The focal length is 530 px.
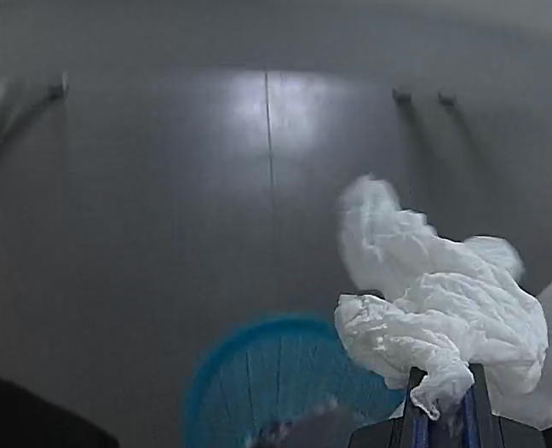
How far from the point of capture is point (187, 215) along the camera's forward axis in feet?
3.549

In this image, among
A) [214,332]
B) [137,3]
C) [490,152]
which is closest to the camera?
[137,3]

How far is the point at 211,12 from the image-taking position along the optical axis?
16.6cm

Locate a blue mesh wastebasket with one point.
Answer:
(259, 369)

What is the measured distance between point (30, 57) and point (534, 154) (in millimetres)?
1484

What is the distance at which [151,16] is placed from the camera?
6.50 inches

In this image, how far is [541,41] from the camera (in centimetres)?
18.0

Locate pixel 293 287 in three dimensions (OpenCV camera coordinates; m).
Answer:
(0.031, 0.116, 0.973)

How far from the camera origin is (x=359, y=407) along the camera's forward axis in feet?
2.134

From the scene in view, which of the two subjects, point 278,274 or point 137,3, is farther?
point 278,274

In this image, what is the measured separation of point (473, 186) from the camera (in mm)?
1243

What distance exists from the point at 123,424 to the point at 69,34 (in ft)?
2.351

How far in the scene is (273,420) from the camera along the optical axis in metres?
0.744

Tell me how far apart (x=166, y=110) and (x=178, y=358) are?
2.350ft

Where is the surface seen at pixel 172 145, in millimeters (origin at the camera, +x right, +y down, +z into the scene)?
(-255, -186, 1240)

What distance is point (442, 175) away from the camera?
4.131 feet

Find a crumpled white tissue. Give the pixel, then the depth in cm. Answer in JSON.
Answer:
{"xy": [438, 305], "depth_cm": 13.3}

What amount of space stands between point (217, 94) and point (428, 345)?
1366 millimetres

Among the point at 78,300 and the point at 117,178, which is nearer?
the point at 78,300
